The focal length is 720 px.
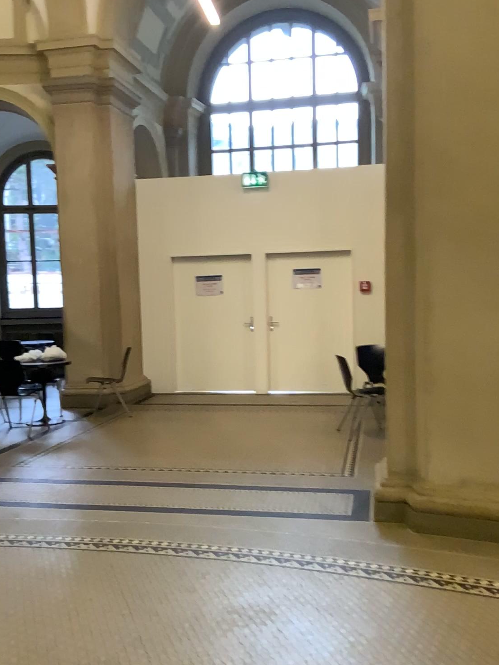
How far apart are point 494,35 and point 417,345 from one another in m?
1.84

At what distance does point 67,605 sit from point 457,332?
2.62 meters

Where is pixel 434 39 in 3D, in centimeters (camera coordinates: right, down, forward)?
(108, -171, 424)

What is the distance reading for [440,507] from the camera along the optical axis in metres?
4.32

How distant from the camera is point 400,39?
4.34 metres

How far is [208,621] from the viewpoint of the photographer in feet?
10.6

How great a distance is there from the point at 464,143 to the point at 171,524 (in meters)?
2.91

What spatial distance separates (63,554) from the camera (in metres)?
4.11

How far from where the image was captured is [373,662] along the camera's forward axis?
9.39 feet

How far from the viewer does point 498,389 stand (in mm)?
4187

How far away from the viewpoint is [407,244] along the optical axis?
4.51 metres

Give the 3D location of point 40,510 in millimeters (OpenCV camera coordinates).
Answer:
(-1412, 1201, 4817)

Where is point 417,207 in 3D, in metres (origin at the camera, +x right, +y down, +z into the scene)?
(1.03, -0.76, 4.43)

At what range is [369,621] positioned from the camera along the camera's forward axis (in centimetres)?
321

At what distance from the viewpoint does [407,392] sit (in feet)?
15.1

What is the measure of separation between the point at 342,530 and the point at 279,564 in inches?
26.3
